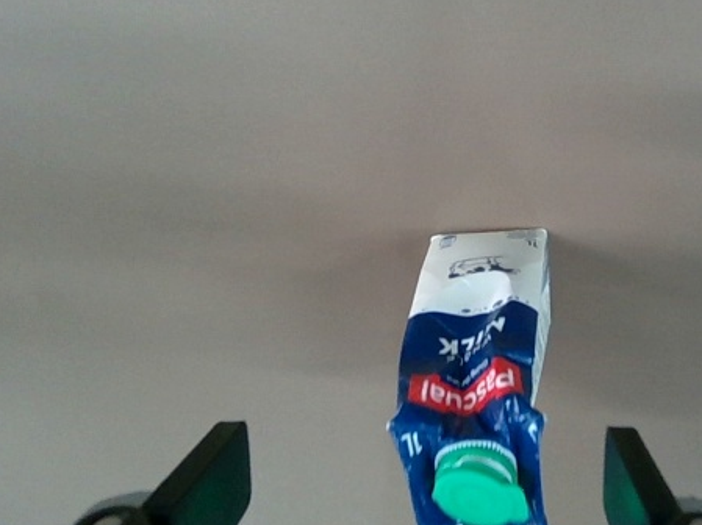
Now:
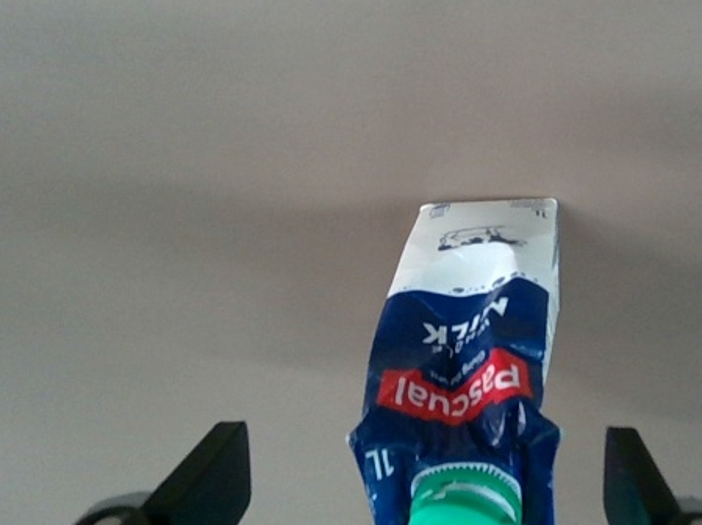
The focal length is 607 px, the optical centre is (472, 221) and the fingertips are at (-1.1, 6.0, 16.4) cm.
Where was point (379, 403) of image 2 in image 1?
[409, 400]
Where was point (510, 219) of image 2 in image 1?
[507, 249]
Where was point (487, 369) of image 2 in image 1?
[489, 373]
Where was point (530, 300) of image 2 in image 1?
[523, 319]
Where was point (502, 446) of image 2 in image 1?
[502, 429]
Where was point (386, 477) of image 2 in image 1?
[417, 454]
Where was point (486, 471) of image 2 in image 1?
[491, 447]
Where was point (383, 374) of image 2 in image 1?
[411, 378]
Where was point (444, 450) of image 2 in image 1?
[459, 433]
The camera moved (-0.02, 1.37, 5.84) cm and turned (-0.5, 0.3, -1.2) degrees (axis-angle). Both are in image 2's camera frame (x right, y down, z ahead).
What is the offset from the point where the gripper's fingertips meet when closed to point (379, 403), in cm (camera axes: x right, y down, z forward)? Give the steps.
Same point in image 1: (409, 400)
Lens distortion: small
Without the rotation = (409, 400) rotated by (0.5, -0.3, 1.2) degrees = (402, 393)
Shift in x = 402 - 379 = 23 px
Pixels from centre = 402 - 472 = -70 px
Depth = (focal length × move right - pixels from centre × move ahead) / shift = (607 × (-0.02) - (-70) × 5.84) / 23 = (-12.14 - (-408.8)) / 23 = 396.66 / 23 = 17.2 cm
Right of the camera = (x - centre x) × depth / focal length = (379 - 472) × 17.2 / 607 = -2.6 cm
Down from the camera = (y - centre y) × depth / focal length = (403 - 221) × 17.2 / 607 = 5.2 cm
Offset = (right, down, depth) - fingertips = (-2.6, 5.2, 17.2) - (-1.1, 6.0, 16.4) = (-1.5, -0.8, 0.8) cm
Between the fingers? maybe
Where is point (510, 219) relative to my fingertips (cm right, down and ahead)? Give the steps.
Same point in image 1: (507, 249)
Lens distortion: small
Without the rotation = (507, 249) rotated by (0.5, -0.3, 1.2) degrees = (503, 244)
Shift in y = 244 - 219 = 25 px
Pixels from centre = 244 - 221 = 23 px
Depth = (focal length × move down - pixels from centre × move ahead) / shift = (607 × 1.37 - 23 × 5.84) / 25 = (831.59 - 134.32) / 25 = 697.27 / 25 = 27.9 cm
Right of the camera = (x - centre x) × depth / focal length = (510 - 472) × 27.9 / 607 = 1.7 cm
Down from the camera = (y - centre y) × depth / focal length = (219 - 221) × 27.9 / 607 = -0.1 cm
Offset = (right, down, depth) - fingertips = (1.7, -0.1, 27.9) - (-1.1, 6.0, 16.4) = (2.8, -6.1, 11.5) cm
Between the fingers? no
